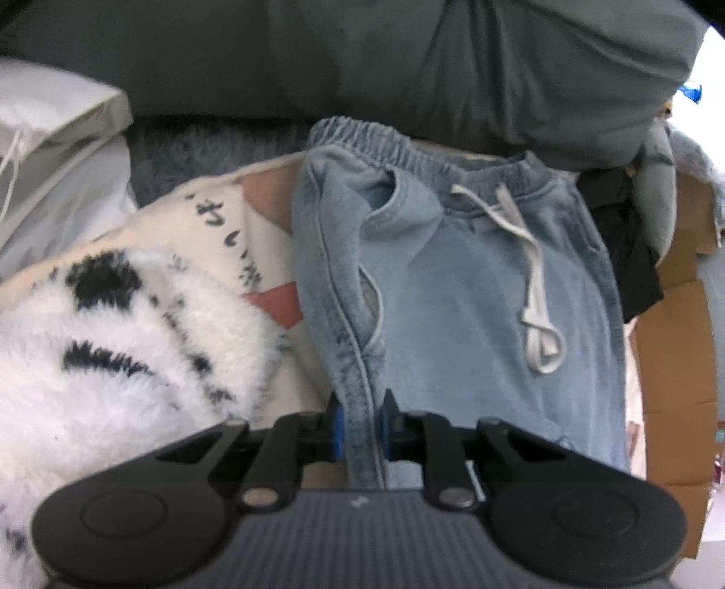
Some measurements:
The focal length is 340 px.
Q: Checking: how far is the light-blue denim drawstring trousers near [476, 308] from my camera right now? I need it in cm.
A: Approximately 28.1 centimeters.
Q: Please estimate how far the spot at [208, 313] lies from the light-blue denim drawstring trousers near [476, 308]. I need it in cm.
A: Straight line: 21.4 centimeters.
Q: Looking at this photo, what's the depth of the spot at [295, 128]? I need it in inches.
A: The spot at [295, 128] sits about 9.9 inches away.
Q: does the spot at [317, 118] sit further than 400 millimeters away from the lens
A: No
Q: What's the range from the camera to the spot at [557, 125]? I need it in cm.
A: Somewhere near 29.3 centimeters.
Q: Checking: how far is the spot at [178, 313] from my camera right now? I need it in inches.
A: 6.2 inches.
